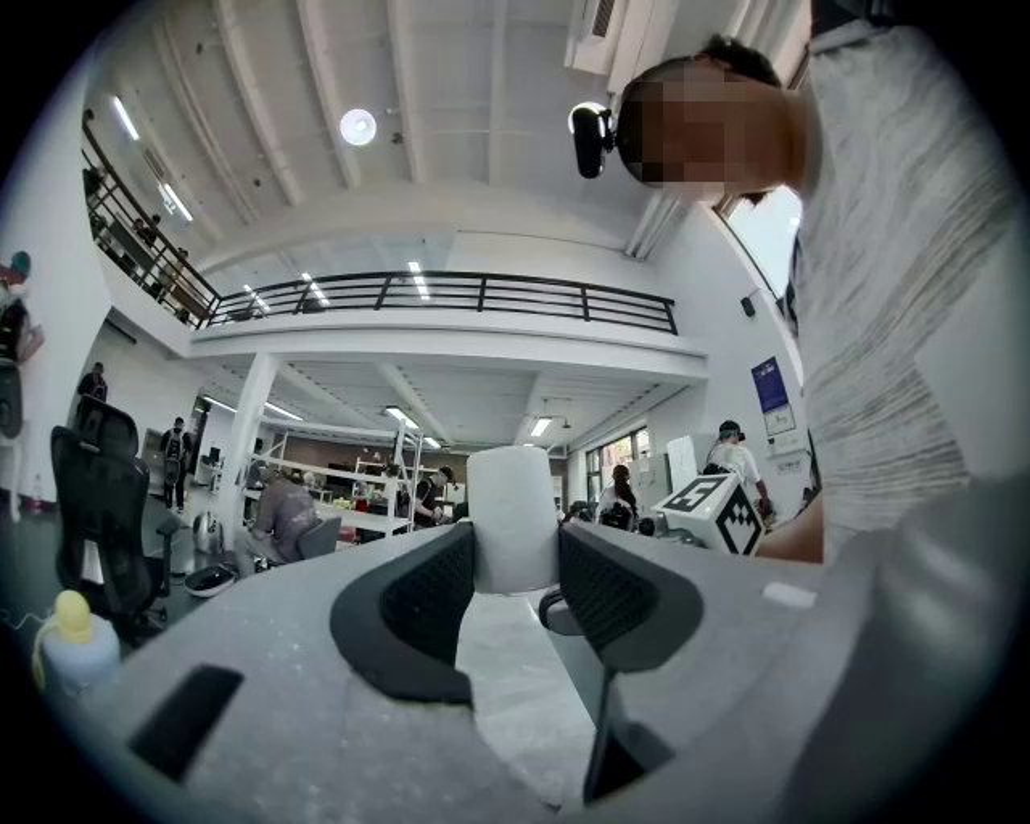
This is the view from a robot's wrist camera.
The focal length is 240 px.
the cylinder physical width (centimetres): 3.9
the cylinder observed depth (centimetres): 10.7
